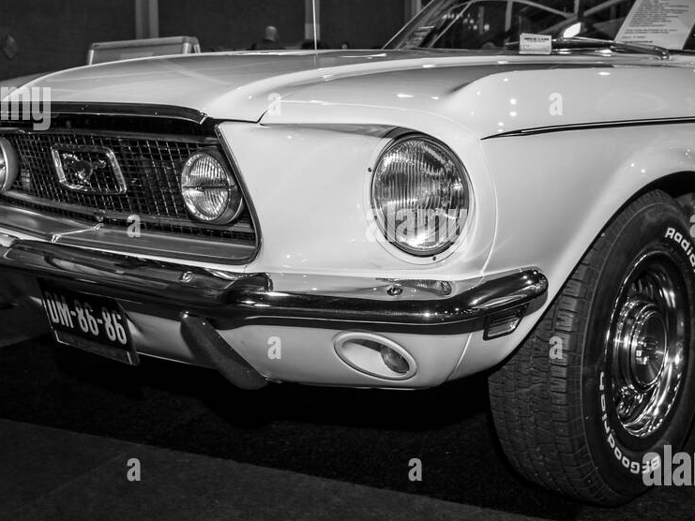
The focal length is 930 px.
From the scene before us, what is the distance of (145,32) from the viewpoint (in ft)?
38.0

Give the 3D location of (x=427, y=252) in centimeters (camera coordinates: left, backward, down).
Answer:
(-14, -163, -1)

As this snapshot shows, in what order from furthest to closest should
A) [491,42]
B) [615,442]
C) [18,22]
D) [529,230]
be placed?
[18,22] > [491,42] > [615,442] > [529,230]

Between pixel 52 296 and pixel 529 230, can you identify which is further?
pixel 52 296

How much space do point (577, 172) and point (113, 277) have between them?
0.94 metres

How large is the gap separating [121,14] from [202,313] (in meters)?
10.3

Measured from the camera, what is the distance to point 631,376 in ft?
6.98

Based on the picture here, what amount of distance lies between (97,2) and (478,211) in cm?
1031

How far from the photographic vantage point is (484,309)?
1.57 metres

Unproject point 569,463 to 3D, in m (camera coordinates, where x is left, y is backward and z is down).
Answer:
(-0.46, -1.89, 0.42)

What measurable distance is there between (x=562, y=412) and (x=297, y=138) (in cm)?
76

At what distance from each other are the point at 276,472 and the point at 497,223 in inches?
40.7

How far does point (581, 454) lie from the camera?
189cm

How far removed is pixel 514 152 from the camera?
5.42 feet

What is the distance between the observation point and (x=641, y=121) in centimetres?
197

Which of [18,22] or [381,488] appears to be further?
[18,22]

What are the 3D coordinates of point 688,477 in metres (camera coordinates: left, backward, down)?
(-0.84, -2.21, 0.53)

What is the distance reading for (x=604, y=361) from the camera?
1942mm

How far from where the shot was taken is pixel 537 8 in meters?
3.16

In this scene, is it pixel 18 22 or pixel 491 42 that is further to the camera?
pixel 18 22

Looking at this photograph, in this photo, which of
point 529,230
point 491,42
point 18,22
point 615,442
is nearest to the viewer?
point 529,230

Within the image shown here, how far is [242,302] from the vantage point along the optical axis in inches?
66.4

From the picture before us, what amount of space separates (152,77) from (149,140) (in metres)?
0.14
